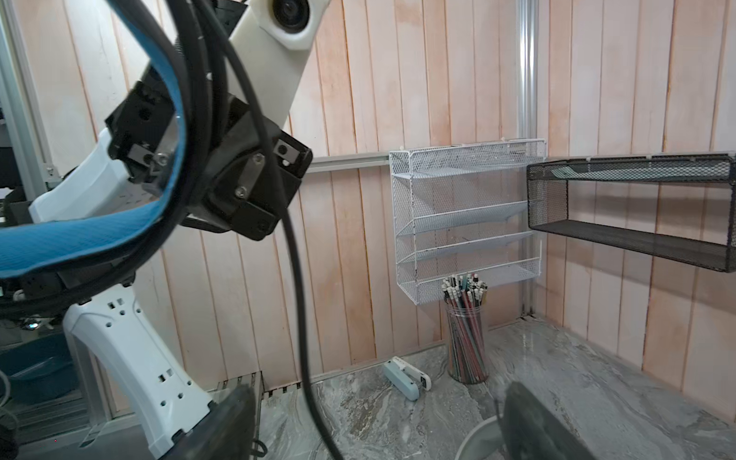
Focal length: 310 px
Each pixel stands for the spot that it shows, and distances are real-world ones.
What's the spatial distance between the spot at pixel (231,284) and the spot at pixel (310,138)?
344 mm
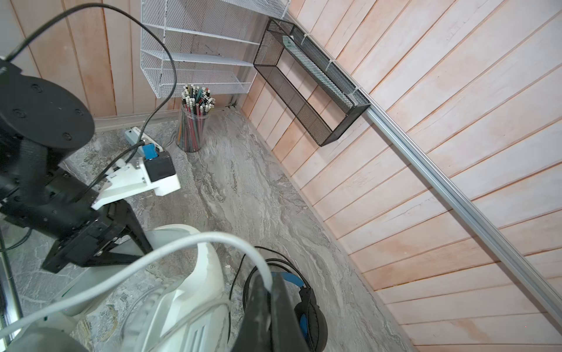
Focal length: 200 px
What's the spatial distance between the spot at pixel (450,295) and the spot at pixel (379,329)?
220 mm
